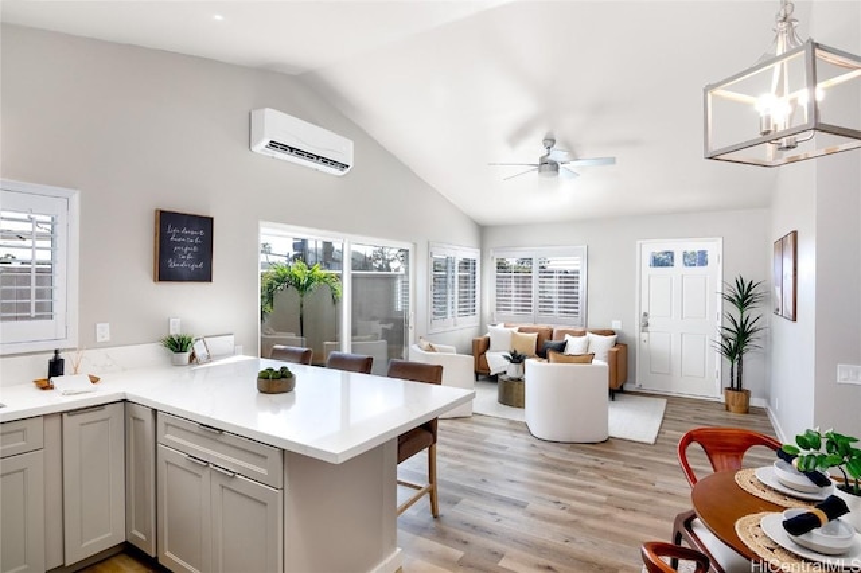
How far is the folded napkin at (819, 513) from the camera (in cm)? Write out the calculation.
Opposite edges: (784, 529), (845, 502)
True size: about 19.2 cm
Apparent size = sqrt((845 - 784)^2 + (529 - 502)^2) = 67 px
Focal length: about 460 px
Distance from the camera = focal length * true size / apparent size = 460 * 19.2 / 67 = 131.8 cm
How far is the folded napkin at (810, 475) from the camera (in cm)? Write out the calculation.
Opposite edges: (777, 448), (829, 486)
True size: about 23.1 cm
Apparent size = sqrt((829 - 777)^2 + (486 - 448)^2) = 64 px
Distance from the camera = focal length * true size / apparent size = 460 * 23.1 / 64 = 166.0 cm
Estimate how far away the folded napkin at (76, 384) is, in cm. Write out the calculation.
Opposite edges: (53, 388), (93, 382)
True size: about 21.3 cm
Apparent size = sqrt((93 - 53)^2 + (388 - 382)^2) = 40 px
Distance from the camera = focal length * true size / apparent size = 460 * 21.3 / 40 = 244.9 cm
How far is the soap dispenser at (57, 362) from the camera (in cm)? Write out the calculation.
Opposite edges: (57, 349), (55, 377)
True size: about 16.2 cm
Apparent size = sqrt((57 - 55)^2 + (377 - 349)^2) = 28 px
Distance from the camera = focal length * true size / apparent size = 460 * 16.2 / 28 = 266.1 cm
